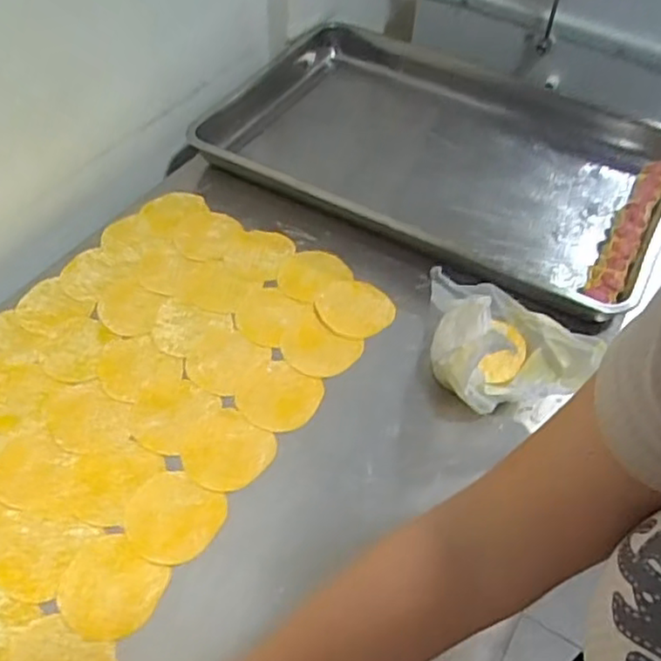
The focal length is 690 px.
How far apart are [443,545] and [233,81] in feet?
3.019

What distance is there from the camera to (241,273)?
30.83 inches

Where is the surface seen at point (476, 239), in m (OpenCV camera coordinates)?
(0.174, -0.109, 0.818)

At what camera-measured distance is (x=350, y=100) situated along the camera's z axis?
3.470 feet

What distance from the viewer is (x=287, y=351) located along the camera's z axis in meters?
0.711

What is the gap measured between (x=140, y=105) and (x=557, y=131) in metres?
0.557

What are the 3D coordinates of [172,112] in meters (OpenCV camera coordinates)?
(-0.205, -0.283, 0.889)

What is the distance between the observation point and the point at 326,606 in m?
0.381

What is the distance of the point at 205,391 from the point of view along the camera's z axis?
2.241ft

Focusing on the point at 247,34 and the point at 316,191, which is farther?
the point at 247,34

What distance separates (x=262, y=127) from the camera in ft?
3.231

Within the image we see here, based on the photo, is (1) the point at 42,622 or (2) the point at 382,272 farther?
(2) the point at 382,272

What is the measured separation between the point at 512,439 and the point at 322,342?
0.705 ft

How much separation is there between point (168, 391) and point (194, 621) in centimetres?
22.2

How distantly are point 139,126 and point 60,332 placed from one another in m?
0.294

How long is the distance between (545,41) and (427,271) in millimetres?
473

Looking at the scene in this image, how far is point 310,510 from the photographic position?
0.606 m

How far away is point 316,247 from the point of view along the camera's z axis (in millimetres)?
820

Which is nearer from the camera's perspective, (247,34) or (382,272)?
(382,272)

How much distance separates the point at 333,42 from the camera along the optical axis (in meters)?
1.077

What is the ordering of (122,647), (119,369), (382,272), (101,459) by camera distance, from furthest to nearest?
(382,272) > (119,369) > (101,459) > (122,647)

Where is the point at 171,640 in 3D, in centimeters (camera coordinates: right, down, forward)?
(-12.5, 24.3, 53.7)

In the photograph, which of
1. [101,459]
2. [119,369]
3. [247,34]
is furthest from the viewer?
[247,34]
